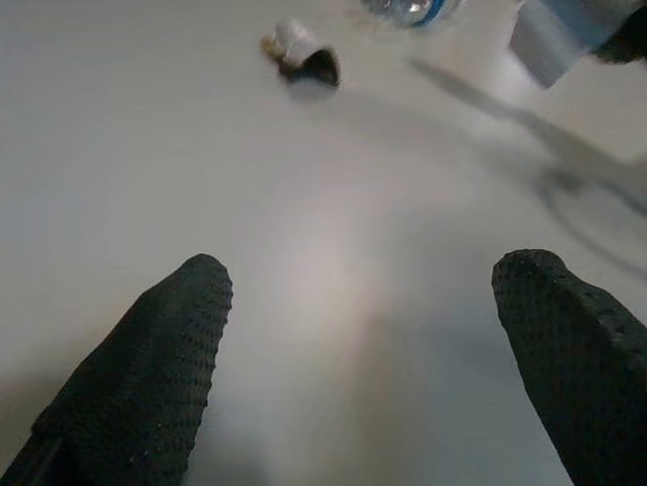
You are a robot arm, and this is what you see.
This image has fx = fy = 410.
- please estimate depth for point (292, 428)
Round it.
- About 0.12 m
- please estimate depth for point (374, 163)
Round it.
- About 0.24 m
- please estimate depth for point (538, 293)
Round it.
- About 0.08 m
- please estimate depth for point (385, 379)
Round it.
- About 0.14 m
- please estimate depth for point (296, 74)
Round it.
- About 0.31 m
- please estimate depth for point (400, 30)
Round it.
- About 0.43 m
